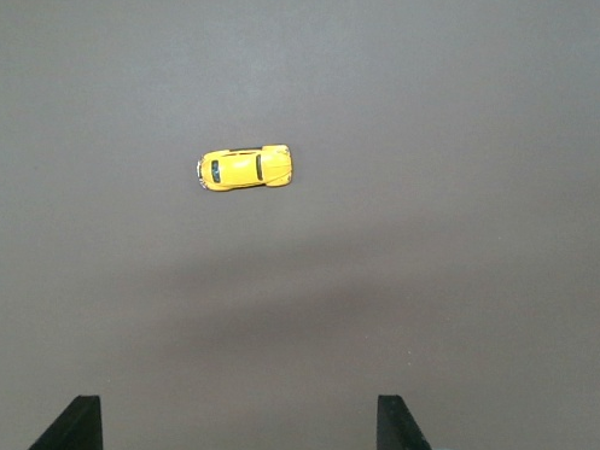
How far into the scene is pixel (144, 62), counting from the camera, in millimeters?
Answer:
~529mm
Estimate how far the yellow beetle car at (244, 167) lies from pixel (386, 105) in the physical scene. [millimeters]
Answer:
~184mm
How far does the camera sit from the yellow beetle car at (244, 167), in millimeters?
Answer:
~529mm
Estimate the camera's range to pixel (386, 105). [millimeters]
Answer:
~559mm
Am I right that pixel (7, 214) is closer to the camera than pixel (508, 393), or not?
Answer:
yes
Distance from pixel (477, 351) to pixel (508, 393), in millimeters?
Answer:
~77mm
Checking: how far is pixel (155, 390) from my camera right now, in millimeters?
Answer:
~600mm
